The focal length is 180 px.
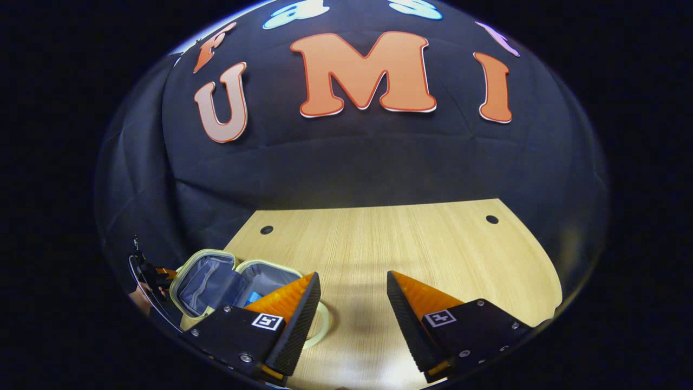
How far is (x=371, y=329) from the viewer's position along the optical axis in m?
0.255

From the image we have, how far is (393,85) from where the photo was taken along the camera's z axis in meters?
0.324

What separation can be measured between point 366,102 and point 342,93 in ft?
0.209

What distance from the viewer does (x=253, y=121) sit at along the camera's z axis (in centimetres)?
40.2

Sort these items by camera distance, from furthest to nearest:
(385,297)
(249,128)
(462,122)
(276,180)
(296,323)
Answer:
(276,180)
(249,128)
(462,122)
(385,297)
(296,323)

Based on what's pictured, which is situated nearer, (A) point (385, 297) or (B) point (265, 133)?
(A) point (385, 297)

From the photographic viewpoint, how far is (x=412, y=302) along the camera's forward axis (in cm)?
9.0

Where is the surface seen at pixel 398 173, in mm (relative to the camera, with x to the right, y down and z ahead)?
(149, -89, 503)

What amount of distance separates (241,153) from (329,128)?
304 millimetres

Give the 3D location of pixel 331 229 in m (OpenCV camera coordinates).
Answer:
(-0.056, 0.109, 0.543)

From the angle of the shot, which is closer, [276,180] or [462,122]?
[462,122]

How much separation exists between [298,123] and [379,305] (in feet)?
1.764

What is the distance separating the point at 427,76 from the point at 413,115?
134mm

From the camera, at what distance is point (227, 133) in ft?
1.375

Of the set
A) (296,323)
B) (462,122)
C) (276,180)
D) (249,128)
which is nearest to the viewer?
(296,323)

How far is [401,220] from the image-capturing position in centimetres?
54.7

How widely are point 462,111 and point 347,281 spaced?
58.4cm

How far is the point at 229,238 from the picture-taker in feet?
2.138

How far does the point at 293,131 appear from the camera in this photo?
426 millimetres

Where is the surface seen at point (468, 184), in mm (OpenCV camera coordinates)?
(421, -61, 509)

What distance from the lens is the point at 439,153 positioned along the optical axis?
44.0 centimetres

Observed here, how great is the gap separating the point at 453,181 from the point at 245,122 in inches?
27.25

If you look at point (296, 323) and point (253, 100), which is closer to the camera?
point (296, 323)
